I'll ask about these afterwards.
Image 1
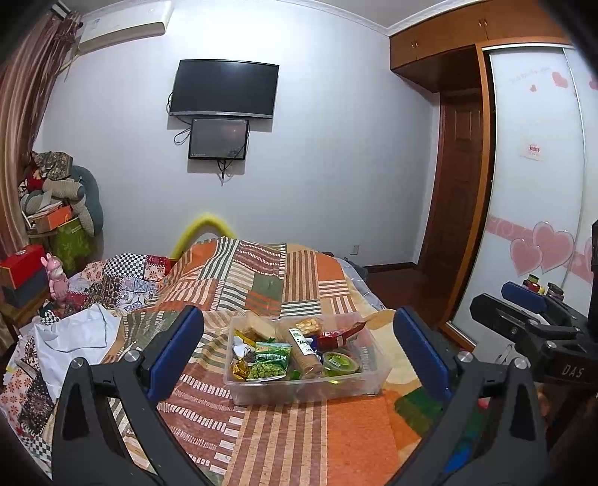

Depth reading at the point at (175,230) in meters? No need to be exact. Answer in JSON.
{"estimate_m": 1.52}

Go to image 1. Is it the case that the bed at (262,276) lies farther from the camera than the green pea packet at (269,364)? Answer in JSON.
{"estimate": true}

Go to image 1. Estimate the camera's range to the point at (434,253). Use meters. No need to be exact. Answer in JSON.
{"estimate_m": 2.06}

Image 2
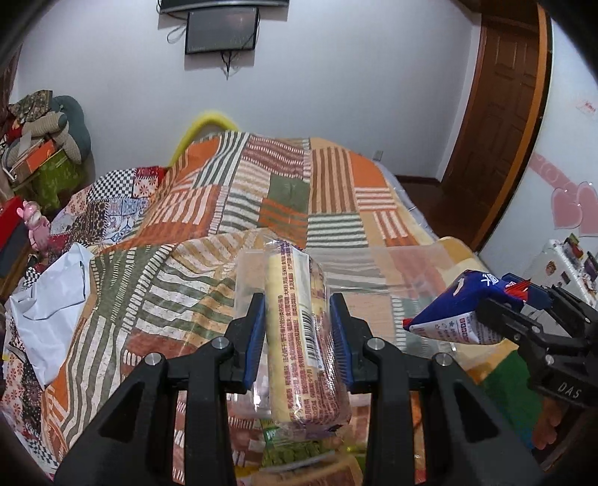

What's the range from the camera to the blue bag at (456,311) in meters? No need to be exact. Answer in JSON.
{"estimate_m": 0.13}

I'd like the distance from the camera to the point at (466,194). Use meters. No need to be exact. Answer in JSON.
{"estimate_m": 1.67}

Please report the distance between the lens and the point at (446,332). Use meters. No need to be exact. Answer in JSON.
{"estimate_m": 0.14}

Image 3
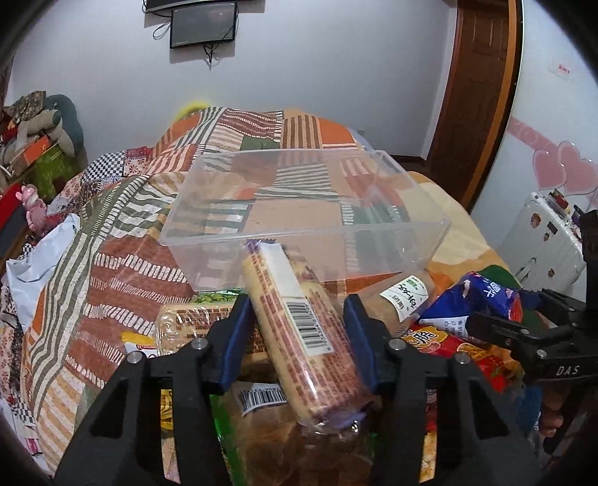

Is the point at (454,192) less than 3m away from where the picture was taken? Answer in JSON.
{"estimate": true}

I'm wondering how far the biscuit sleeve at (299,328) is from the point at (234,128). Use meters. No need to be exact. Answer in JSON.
{"estimate_m": 0.63}

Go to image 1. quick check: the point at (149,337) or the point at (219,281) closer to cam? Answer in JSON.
{"estimate": "point at (149,337)"}

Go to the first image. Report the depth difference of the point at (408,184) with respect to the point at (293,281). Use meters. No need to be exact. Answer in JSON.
{"estimate_m": 1.24}

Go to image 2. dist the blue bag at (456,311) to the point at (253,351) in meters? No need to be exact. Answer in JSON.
{"estimate_m": 0.14}

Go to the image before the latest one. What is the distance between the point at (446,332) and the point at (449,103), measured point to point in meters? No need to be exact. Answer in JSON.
{"estimate_m": 2.25}

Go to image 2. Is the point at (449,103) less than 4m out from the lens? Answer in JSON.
{"estimate": true}

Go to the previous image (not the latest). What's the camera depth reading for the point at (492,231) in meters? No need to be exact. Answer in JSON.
{"estimate_m": 1.01}

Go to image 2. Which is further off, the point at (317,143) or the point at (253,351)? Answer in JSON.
{"estimate": "point at (317,143)"}

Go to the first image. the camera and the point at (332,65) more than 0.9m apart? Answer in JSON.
{"estimate": true}

